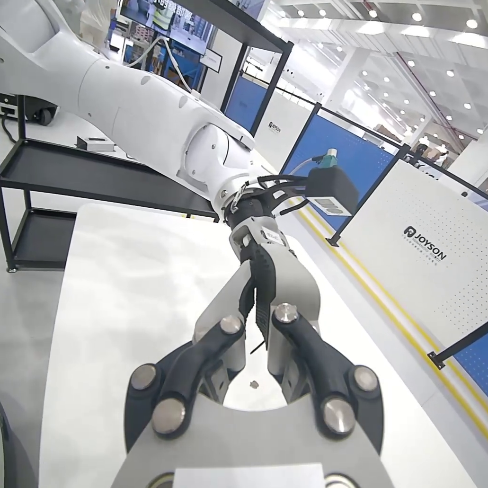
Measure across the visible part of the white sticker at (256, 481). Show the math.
True span: about 3.3 cm
Edges: (173, 481), (323, 481)
Apparent span = 323 - 173 = 150 px
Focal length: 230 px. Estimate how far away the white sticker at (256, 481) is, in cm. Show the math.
Distance from the camera = focal length * true span / apparent span = 230 * 3.3 / 150 = 5.1 cm
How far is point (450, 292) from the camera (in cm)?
124.4
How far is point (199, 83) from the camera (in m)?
3.106
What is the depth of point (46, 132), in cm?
155.6
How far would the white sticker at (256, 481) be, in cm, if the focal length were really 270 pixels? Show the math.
Distance from the camera = focal length * true span / apparent span = 270 * 3.3 / 150 = 5.9 cm
